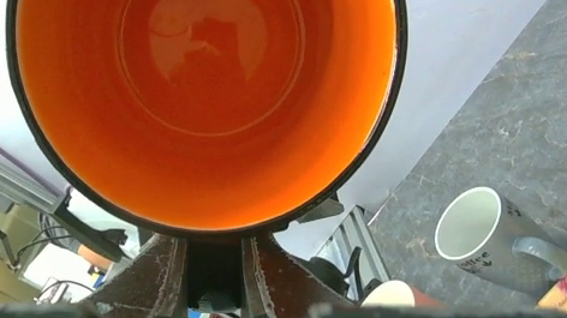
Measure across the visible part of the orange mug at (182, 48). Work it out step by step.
Real size ≈ 8.8 cm
Opposite edges: (7, 48), (405, 48)
Apparent size = 405 − 7 = 398 px
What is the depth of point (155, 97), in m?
0.158
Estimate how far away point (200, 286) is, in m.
0.131
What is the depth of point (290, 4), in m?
0.150
